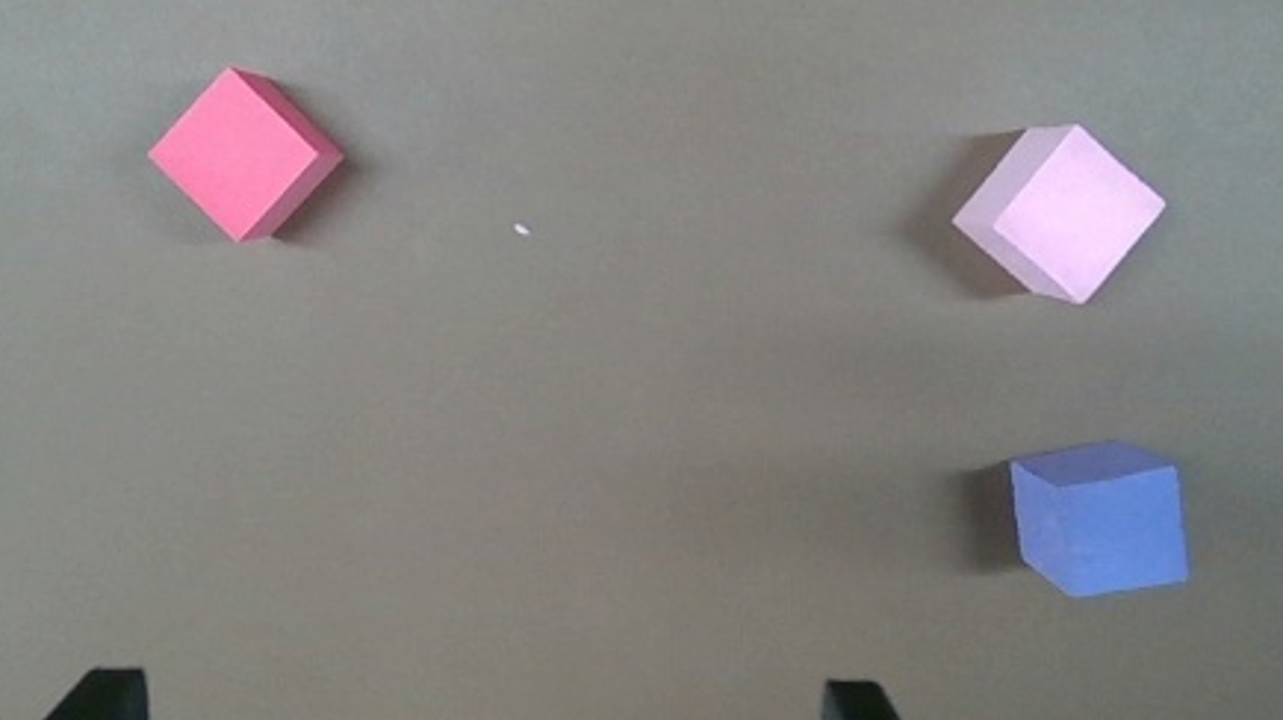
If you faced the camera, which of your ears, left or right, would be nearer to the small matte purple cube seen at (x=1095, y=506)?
left
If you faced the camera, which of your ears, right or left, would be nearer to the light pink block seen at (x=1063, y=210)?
left
